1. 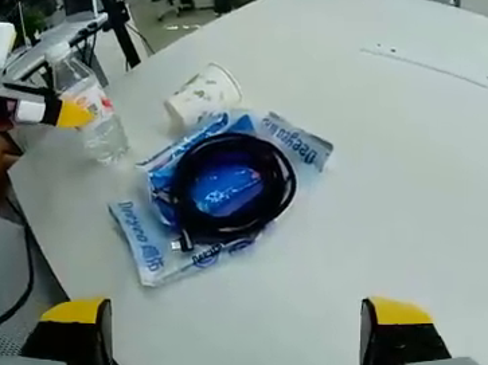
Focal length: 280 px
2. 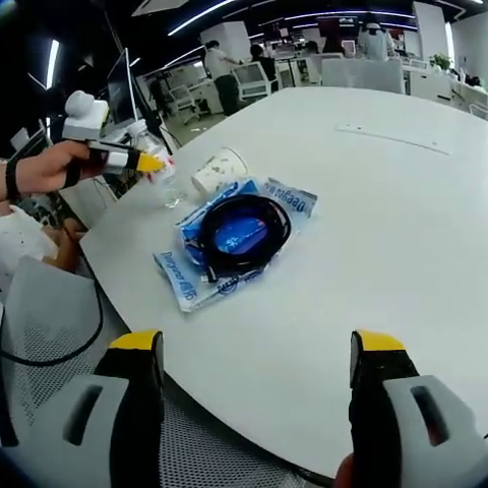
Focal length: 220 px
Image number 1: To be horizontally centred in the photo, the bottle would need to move right.
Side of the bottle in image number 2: left.
